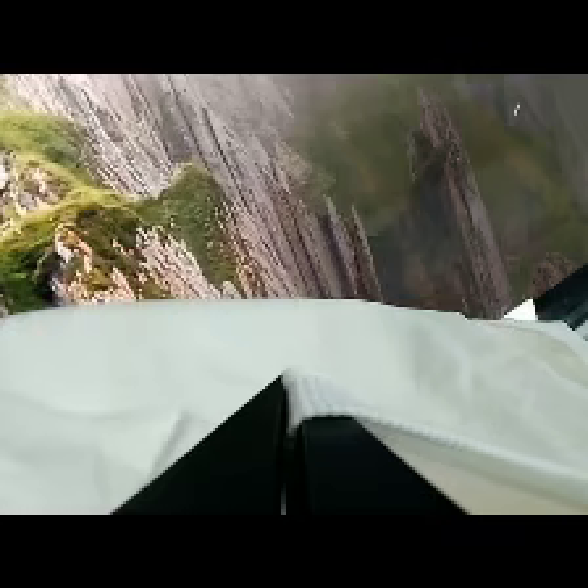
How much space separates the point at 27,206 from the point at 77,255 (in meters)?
0.040

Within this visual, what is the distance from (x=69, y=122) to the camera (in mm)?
376

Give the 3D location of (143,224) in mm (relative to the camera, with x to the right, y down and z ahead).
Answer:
(-83, -51, 400)

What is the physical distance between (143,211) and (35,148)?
0.238 feet

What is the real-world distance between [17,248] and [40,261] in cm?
1.5

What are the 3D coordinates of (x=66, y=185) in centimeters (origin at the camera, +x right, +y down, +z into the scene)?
(-12.4, -7.1, 37.6)

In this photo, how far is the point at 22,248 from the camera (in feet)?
1.192

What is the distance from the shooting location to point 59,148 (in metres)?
0.373

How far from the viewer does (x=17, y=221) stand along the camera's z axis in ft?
1.187

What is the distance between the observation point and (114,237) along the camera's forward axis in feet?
1.280

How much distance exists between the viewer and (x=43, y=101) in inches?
14.49

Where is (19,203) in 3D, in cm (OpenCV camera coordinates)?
(-14.6, -5.8, 36.2)

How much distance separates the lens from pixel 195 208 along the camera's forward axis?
1.378 ft

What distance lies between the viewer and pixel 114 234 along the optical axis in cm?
39.0

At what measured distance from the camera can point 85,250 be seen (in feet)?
1.249
